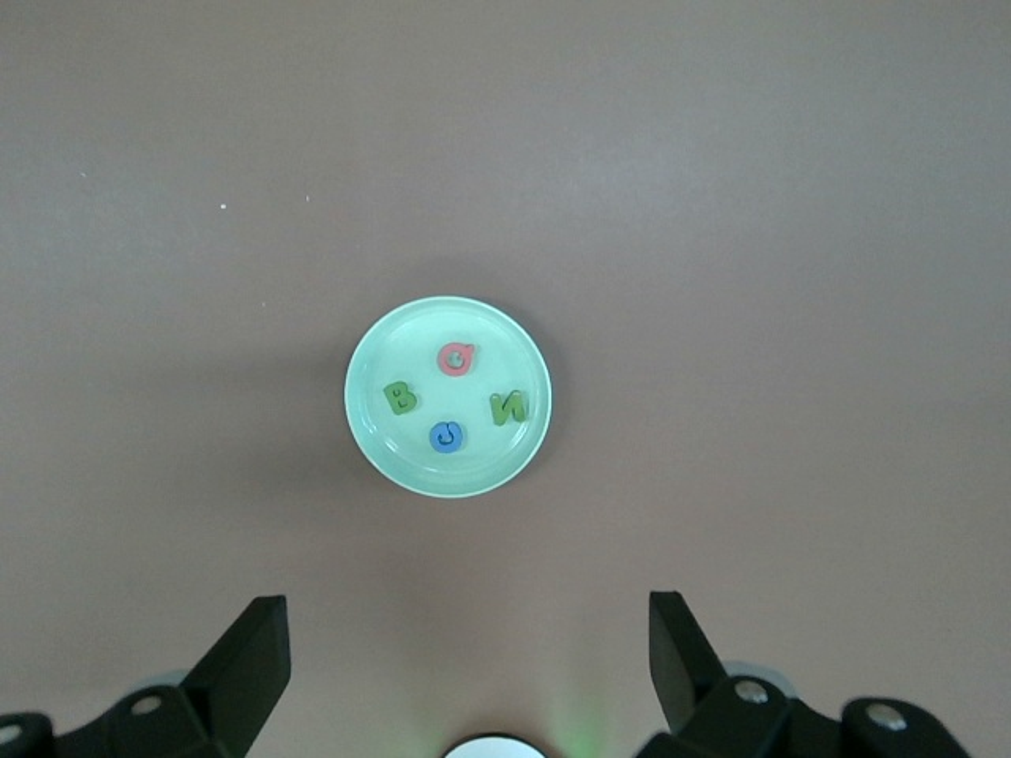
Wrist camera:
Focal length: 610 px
Along the viewing direction, how far away is the green plate near <447, 387> (centimeters)? Digits only. 60.4
how wide the green plate near <447, 387> is (centimeters)? Digits only. 19.8
